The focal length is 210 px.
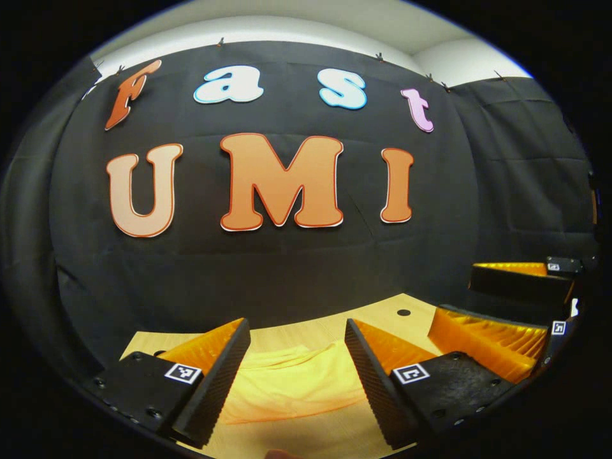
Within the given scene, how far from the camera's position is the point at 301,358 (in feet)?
1.563

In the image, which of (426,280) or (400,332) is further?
(426,280)

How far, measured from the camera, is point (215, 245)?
516mm

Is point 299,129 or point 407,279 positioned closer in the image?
point 299,129

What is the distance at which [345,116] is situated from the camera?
573 millimetres

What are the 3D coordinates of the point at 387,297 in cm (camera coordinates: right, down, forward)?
(35.6, 33.2, 79.2)

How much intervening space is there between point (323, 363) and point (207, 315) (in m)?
0.395

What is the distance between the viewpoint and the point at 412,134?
2.154 ft

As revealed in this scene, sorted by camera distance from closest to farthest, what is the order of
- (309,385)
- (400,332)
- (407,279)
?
(309,385) < (400,332) < (407,279)

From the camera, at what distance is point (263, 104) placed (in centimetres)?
50.4

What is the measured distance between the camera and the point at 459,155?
2.443ft

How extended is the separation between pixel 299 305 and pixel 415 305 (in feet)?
1.632

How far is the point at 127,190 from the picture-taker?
0.412m

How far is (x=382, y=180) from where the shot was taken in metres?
0.647

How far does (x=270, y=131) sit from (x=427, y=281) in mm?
974

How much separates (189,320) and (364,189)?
2.507 feet

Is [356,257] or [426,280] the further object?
[426,280]

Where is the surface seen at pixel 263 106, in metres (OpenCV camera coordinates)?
(-0.123, -0.427, 0.505)

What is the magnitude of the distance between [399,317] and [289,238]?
1.780 ft

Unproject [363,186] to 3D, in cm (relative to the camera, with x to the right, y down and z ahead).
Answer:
(18.6, -15.9, 63.3)

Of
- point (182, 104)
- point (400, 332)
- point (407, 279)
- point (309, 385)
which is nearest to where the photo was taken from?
point (309, 385)

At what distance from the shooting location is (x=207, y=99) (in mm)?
454

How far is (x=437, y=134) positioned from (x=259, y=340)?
3.870 feet
